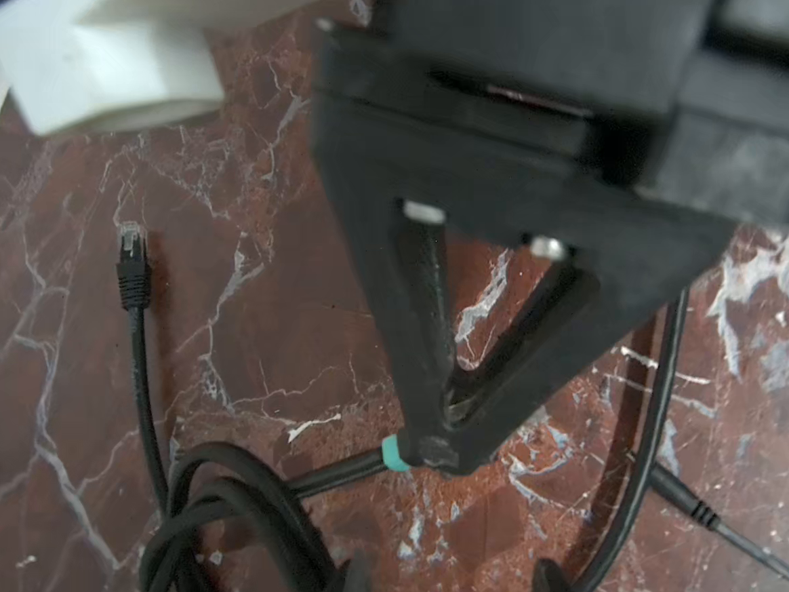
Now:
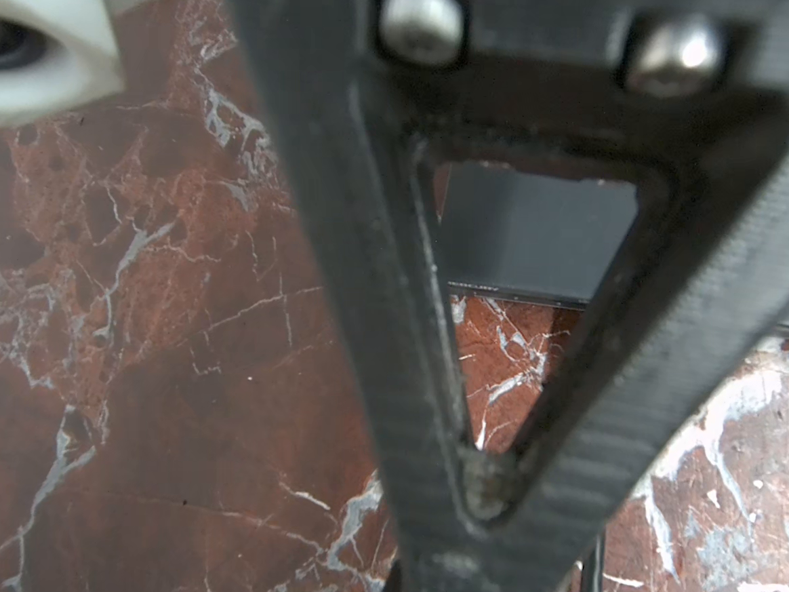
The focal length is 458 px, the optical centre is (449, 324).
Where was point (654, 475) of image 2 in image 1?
[729, 298]
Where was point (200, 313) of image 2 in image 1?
hidden
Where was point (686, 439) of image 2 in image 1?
[760, 271]
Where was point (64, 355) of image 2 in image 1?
[237, 194]
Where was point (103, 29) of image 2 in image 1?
moved
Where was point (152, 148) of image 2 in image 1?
[305, 28]
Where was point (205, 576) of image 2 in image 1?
[349, 360]
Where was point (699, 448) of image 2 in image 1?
[772, 278]
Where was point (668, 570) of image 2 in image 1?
[733, 373]
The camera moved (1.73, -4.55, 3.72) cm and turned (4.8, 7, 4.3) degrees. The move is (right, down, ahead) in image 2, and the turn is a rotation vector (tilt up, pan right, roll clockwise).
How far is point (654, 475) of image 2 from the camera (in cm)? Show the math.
Same point in image 1: (729, 298)
Lens distortion: small, but non-square pixels can throw off triangulation
Depth ≈ 14.4 cm
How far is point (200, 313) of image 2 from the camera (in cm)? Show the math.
Same point in image 1: hidden, so can't triangulate
Depth ≈ 18.2 cm
